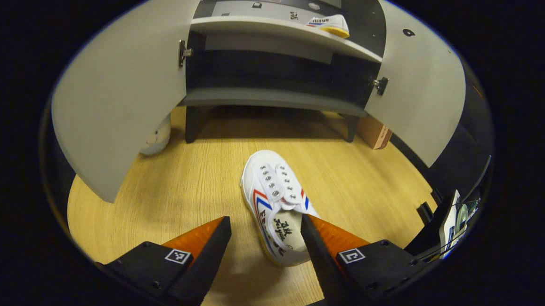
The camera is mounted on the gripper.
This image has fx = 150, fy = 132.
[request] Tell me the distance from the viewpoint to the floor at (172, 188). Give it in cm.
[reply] around 19.7 cm
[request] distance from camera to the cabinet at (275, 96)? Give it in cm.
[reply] around 27.2 cm
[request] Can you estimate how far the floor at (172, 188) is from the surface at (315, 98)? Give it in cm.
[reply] around 34.7 cm
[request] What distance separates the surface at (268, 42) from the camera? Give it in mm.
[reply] around 348 mm
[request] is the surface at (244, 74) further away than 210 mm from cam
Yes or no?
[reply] yes
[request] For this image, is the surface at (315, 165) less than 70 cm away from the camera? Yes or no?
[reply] yes
